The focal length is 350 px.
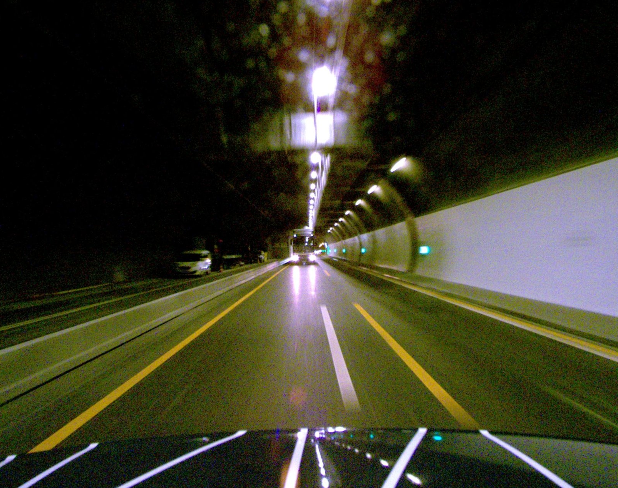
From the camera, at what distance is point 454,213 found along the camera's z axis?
13968mm

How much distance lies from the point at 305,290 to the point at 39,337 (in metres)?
9.11

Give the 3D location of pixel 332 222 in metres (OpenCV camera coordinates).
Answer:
(3.30, -2.96, 49.52)

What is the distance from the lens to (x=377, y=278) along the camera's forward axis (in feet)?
62.3

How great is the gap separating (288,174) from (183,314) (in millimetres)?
21925

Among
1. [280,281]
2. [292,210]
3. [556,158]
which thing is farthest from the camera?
[292,210]

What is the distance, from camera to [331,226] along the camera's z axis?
58774 millimetres

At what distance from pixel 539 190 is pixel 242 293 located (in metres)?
10.6

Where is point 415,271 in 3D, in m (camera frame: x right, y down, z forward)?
(5.75, 1.53, 19.11)

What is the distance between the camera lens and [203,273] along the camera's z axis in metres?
23.6

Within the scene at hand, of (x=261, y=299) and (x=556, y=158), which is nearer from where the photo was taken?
(x=556, y=158)

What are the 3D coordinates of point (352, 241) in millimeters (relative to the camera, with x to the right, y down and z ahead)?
(5812, -201, 47172)

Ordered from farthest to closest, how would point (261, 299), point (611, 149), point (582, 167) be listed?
point (261, 299)
point (582, 167)
point (611, 149)

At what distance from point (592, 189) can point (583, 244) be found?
121 centimetres

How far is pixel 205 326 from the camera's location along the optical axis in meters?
7.91

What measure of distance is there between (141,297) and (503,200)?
1317cm

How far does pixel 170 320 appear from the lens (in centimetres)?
810

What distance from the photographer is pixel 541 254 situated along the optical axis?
9.07 metres

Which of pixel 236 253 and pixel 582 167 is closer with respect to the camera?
pixel 582 167

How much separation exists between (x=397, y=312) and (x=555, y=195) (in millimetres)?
4607

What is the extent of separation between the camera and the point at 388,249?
26453 millimetres

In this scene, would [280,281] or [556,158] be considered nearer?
[556,158]

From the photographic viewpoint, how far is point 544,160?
27.2ft
